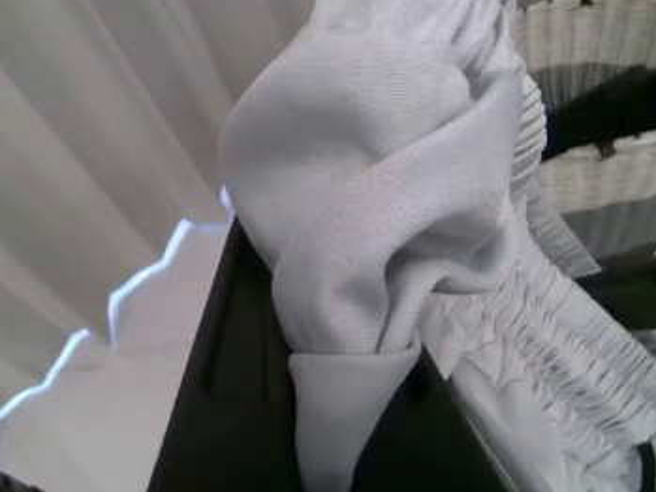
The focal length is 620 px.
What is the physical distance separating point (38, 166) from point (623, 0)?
1.071 m

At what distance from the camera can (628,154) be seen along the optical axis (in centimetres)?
87.3

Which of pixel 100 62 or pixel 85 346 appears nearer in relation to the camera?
pixel 100 62

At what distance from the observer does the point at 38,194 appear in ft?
3.929

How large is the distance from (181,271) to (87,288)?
0.774 feet

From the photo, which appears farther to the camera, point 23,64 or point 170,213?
point 170,213

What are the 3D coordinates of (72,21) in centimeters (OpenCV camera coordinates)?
(-48.0, -42.4, 108.5)

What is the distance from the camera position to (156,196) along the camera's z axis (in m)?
1.442

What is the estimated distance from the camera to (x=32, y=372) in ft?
4.554

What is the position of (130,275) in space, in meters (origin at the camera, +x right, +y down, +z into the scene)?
(-0.495, 0.074, 1.486)

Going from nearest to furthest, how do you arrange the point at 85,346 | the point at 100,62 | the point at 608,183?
1. the point at 608,183
2. the point at 100,62
3. the point at 85,346

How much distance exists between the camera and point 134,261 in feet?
4.828

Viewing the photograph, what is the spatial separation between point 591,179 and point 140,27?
2.859 ft

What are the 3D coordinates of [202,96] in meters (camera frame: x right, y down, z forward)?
(-0.293, -0.346, 1.386)

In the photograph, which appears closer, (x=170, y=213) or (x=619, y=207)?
(x=619, y=207)

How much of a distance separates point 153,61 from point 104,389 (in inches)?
29.38

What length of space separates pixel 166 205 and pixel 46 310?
379 mm

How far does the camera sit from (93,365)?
140.8cm

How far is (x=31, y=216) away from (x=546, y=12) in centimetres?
103.4

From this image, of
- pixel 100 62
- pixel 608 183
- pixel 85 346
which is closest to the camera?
pixel 608 183

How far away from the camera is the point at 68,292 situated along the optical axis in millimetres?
1345

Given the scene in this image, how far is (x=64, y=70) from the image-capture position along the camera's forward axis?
3.678 ft

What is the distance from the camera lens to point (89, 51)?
3.730 ft
